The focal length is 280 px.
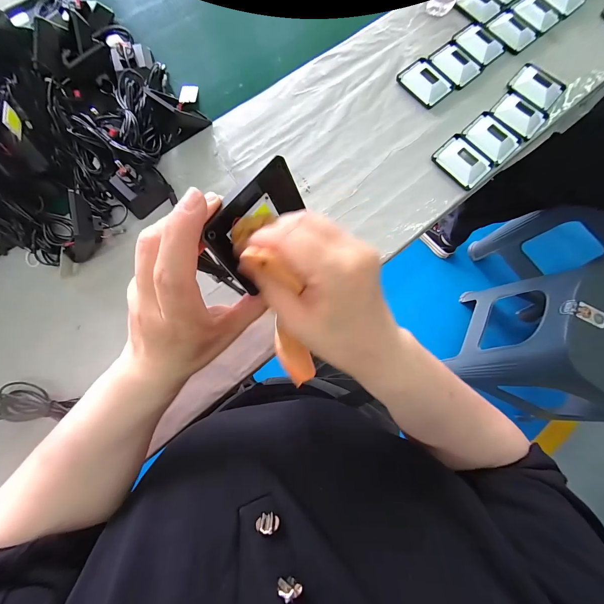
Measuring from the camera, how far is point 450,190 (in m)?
0.431

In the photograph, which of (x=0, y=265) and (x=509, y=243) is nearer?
(x=0, y=265)

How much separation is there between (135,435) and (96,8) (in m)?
0.684

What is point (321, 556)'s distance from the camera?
0.157 meters

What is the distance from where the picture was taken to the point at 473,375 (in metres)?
1.037

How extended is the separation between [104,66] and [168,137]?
144 millimetres

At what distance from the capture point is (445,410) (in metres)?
0.214

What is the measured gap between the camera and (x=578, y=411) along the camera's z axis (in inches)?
33.00

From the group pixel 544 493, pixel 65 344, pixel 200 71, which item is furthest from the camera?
pixel 200 71

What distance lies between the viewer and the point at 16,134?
36.5 centimetres

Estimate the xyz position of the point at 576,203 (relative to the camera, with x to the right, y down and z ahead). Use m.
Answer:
(0.784, -0.283, 0.801)

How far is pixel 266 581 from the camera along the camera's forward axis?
5.89 inches

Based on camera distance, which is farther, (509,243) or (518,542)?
(509,243)

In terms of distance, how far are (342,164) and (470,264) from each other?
1023 millimetres

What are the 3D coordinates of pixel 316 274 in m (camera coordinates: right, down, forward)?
(0.007, -0.015, 0.150)

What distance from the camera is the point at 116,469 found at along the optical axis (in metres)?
0.228

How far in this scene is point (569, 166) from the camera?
77.1 cm

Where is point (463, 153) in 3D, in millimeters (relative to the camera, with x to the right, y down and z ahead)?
(245, -225, 425)

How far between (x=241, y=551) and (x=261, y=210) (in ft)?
0.702

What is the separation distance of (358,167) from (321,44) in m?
0.257

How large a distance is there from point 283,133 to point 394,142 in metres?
0.174

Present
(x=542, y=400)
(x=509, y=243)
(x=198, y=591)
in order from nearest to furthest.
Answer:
(x=198, y=591)
(x=542, y=400)
(x=509, y=243)

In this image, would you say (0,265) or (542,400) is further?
(542,400)
